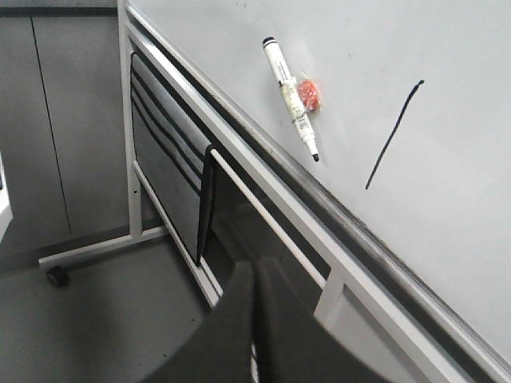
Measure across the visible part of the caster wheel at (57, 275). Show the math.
True size ≈ 7.1 cm
Edges: (51, 268), (64, 285)
Apparent size = sqrt((64 - 51)^2 + (285 - 268)^2) = 21 px
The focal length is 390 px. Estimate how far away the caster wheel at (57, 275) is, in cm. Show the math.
Depth = focal length * true size / apparent size = 390 * 7.1 / 21 = 131.9 cm
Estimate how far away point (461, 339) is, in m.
0.30
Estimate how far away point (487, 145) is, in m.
0.25
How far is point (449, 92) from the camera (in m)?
0.27
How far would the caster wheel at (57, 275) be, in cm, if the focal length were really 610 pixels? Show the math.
Depth = focal length * true size / apparent size = 610 * 7.1 / 21 = 206.2 cm
